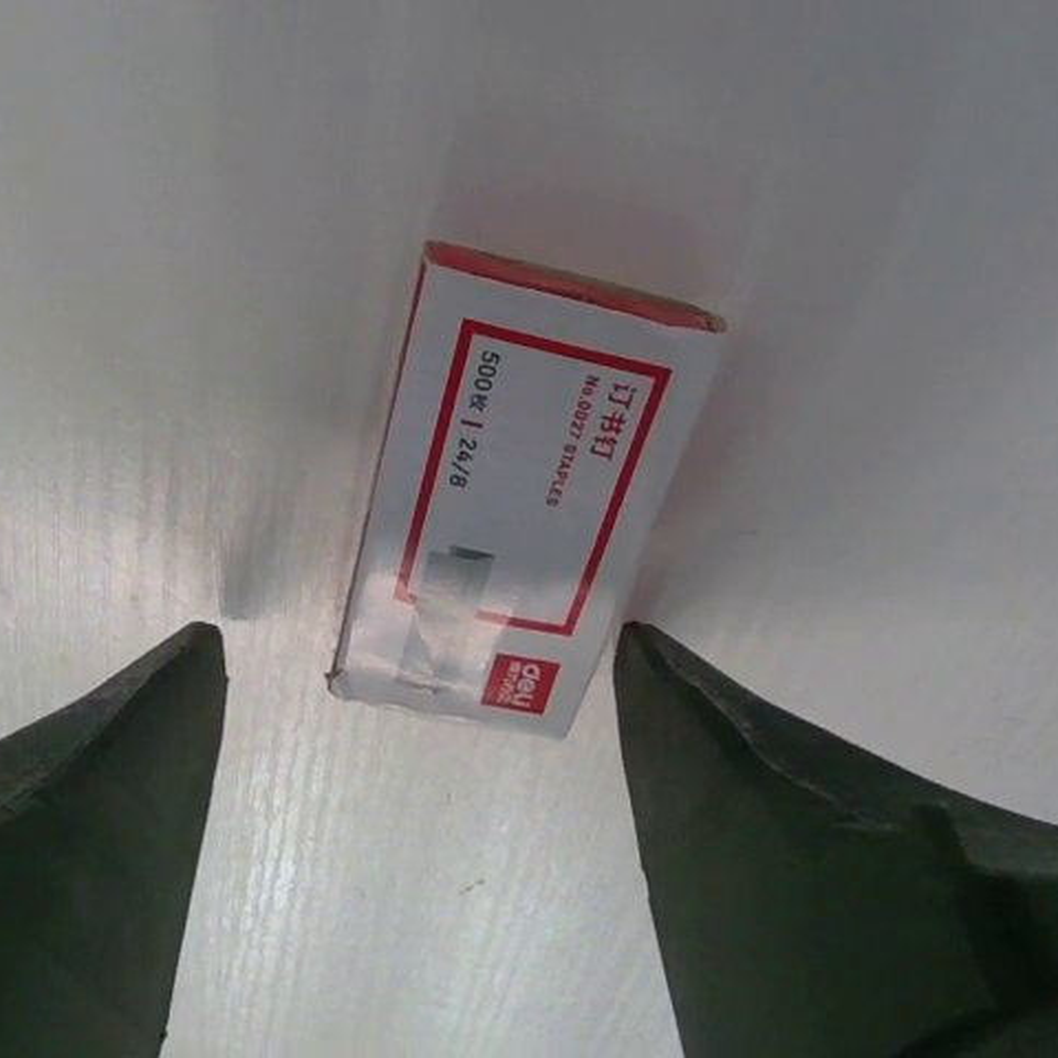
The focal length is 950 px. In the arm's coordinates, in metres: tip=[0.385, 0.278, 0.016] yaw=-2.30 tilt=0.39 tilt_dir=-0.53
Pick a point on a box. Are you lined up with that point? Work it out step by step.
Box: pixel (523, 519)
Going straight down, the gripper lands at: (417, 638)
Error right in the image ≈ 0.015 m
Error up in the image ≈ 0.024 m
Image right, in the arm's axes = (cos(yaw), sin(yaw)) = (cos(-2.30), sin(-2.30)) = (-0.666, -0.746)
Image up, in the arm's axes = (-sin(yaw), cos(yaw)) = (0.746, -0.666)
Move = error right × image right + error up × image up = 0.015 × (-0.666, -0.746) + 0.024 × (0.746, -0.666) = (0.008, -0.027) m
Goal = tip + move = (0.385, 0.278) + (0.008, -0.027) = (0.393, 0.251) m
Length of the move = √(0.008² + (-0.027)²) = 0.028 m
Lined up (within 0.02 m)? 0.028 ≥ 0.02, so no
